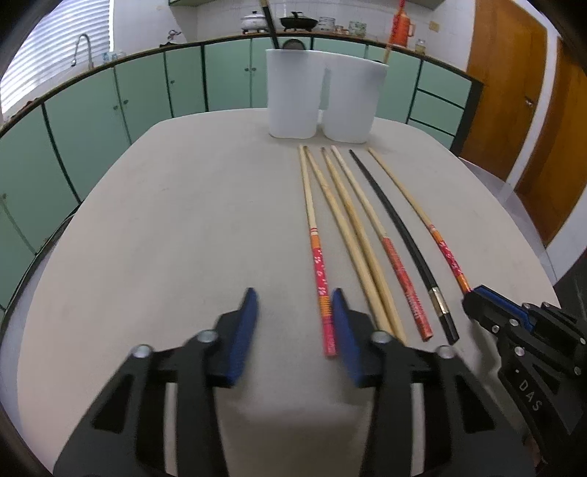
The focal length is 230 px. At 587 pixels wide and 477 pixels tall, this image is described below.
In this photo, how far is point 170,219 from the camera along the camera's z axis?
0.17m

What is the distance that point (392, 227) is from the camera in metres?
0.18

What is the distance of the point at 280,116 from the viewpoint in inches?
10.06

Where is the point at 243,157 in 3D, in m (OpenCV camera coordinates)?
(-0.059, -0.094, 0.240)

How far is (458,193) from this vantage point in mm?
229

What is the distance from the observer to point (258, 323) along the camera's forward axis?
11.7 cm

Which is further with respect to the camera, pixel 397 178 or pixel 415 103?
pixel 415 103

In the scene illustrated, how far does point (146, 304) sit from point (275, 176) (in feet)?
0.53

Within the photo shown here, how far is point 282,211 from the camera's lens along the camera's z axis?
18.0 cm

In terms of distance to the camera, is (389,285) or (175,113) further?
(175,113)

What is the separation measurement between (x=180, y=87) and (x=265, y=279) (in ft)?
6.17

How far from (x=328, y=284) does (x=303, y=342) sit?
0.04 meters

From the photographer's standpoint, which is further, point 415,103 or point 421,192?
point 415,103

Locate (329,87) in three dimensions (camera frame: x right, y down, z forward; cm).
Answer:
(4.2, -18.8, 22.9)

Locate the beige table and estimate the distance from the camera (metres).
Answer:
(165, 239), 0.154 metres

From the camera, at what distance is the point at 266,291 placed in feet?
0.43

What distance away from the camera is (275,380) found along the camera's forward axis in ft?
0.32

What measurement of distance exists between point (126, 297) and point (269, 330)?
0.10m
